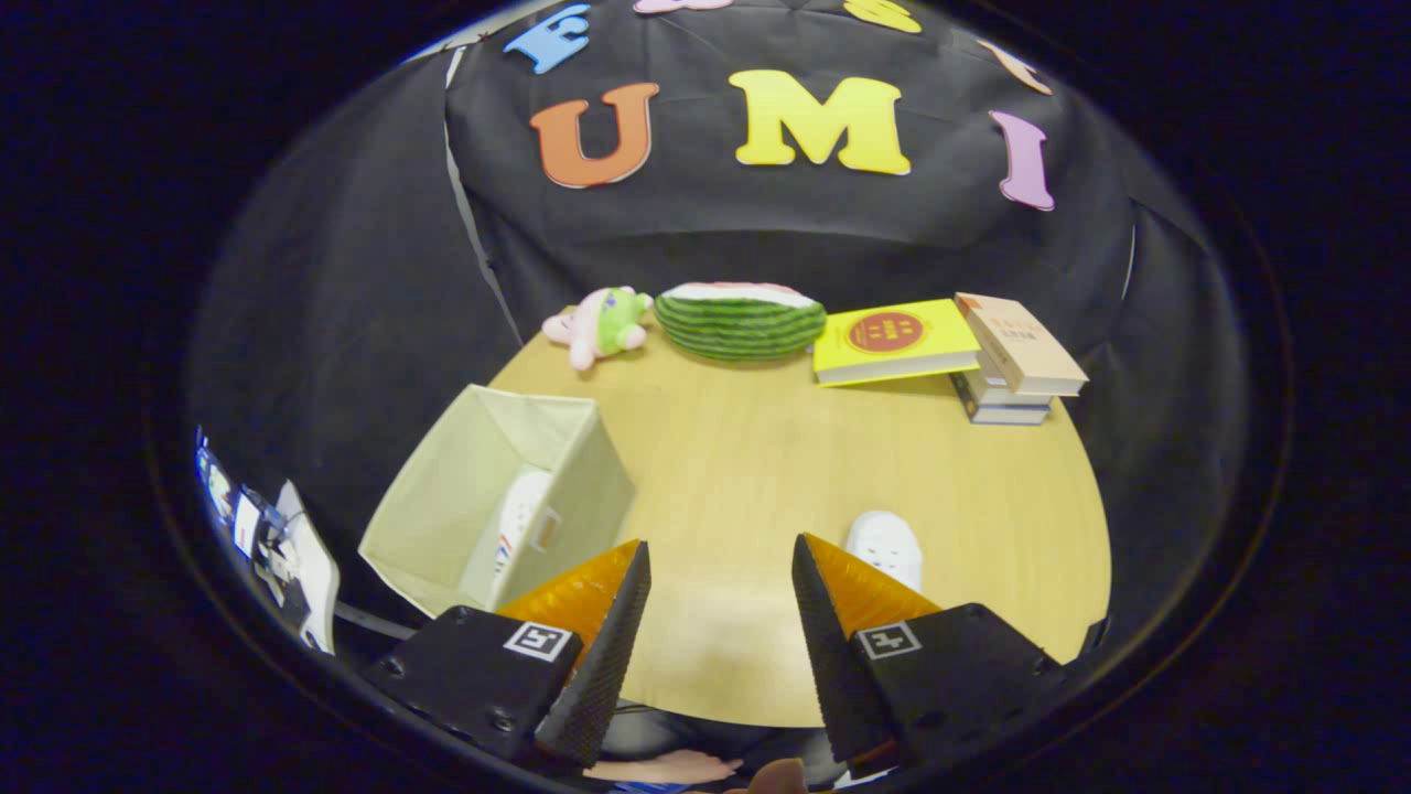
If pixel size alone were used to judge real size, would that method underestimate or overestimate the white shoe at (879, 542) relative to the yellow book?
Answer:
overestimate
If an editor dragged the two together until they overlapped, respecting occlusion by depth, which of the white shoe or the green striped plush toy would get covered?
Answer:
the green striped plush toy
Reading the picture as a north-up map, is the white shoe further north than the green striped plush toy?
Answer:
no
